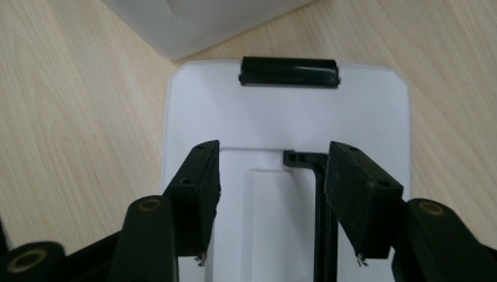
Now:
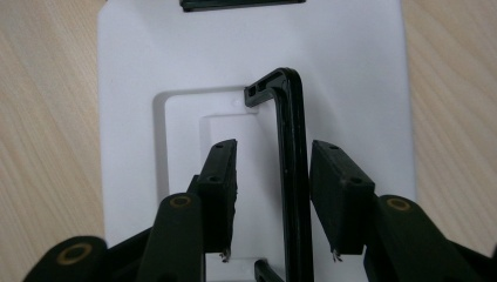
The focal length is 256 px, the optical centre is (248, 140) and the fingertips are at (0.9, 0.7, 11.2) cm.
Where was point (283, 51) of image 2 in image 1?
[316, 124]
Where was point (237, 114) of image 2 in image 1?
[276, 170]
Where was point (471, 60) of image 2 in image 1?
[459, 139]
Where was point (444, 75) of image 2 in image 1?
[438, 149]
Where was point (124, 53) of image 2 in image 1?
[189, 112]
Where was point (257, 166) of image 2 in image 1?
[292, 216]
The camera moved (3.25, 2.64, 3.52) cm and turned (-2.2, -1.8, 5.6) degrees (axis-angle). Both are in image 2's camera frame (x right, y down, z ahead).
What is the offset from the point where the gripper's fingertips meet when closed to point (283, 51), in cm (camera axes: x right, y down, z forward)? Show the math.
In image 1: (316, 124)
Lens distortion: small
Corrected for the turn = (316, 124) rotated by (2.2, 1.8, -5.6) degrees = (323, 107)
Disparity in y = 107 − 51 = 56 px
Pixels from centre = 107 − 140 = -33 px
Depth = (focal length × move down − pixels from centre × move ahead) / disparity = (256 × 2.64 − (-33) × 3.52) / 56 = (675.84 − (-116.16)) / 56 = 792 / 56 = 14.1 cm
Right of the camera = (x − centre x) × depth / focal length = (283 − 248) × 14.1 / 256 = 1.9 cm
Down from the camera = (y − centre y) × depth / focal length = (51 − 140) × 14.1 / 256 = -4.9 cm
Offset = (right, down, depth) − fingertips = (1.9, -4.9, 14.1) − (0.9, 0.7, 11.2) = (1.0, -5.6, 2.9) cm
Between the fingers? no
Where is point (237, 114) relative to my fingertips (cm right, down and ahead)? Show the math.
In image 1: (276, 170)
Lens distortion: small
Corrected for the turn = (276, 170) rotated by (2.2, 1.8, -5.6) degrees = (286, 157)
Disparity in x = 286 − 237 = 49 px
Pixels from centre = 286 − 248 = 38 px
Depth = (focal length × move right − pixels from centre × move ahead) / disparity = (256 × 3.25 − 38 × 3.52) / 49 = (832 − 133.76) / 49 = 698.24 / 49 = 14.2 cm
Right of the camera = (x − centre x) × depth / focal length = (237 − 248) × 14.2 / 256 = -0.6 cm
Down from the camera = (y − centre y) × depth / focal length = (114 − 140) × 14.2 / 256 = -1.4 cm
Offset = (right, down, depth) − fingertips = (-0.6, -1.4, 14.2) − (0.9, 0.7, 11.2) = (-1.5, -2.1, 3.0) cm
Between the fingers? no
